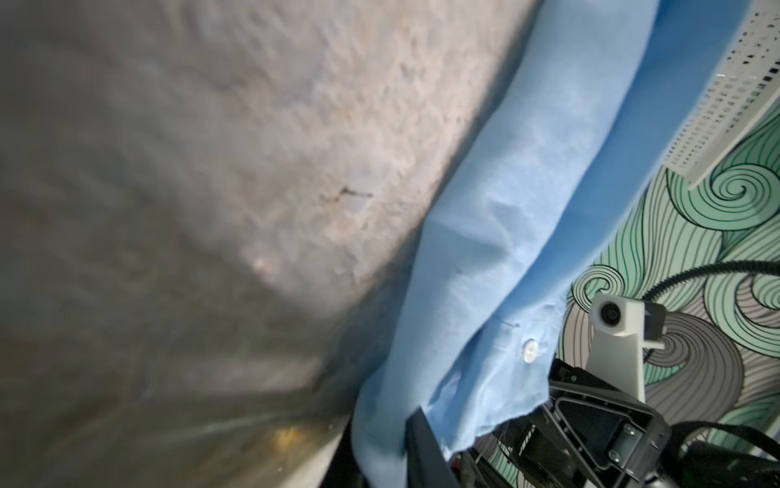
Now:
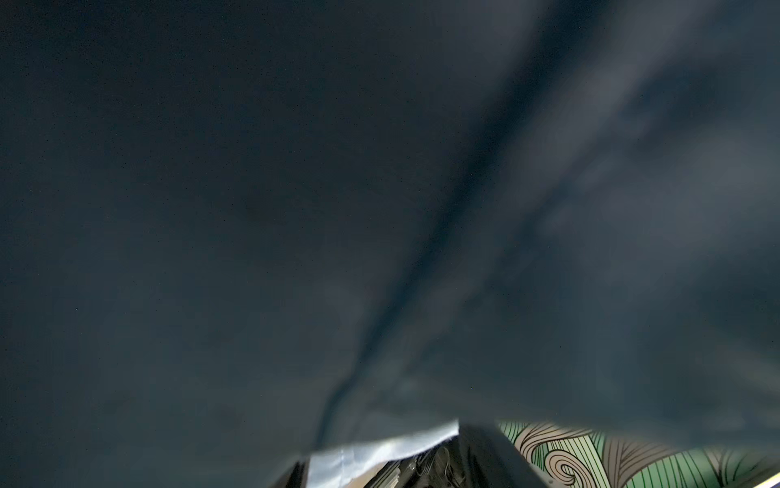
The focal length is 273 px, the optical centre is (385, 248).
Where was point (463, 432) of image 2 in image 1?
on the gripper
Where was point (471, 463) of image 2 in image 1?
on the gripper
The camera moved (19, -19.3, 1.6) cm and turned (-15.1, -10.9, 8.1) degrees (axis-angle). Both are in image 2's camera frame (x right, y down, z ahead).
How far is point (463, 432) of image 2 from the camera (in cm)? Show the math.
Same point in image 1: it moves with the camera, so can't triangulate
Depth by eye ≈ 8.7 cm
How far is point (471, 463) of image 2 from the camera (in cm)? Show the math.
Same point in image 1: it moves with the camera, so can't triangulate
Depth by eye ≈ 7.9 cm
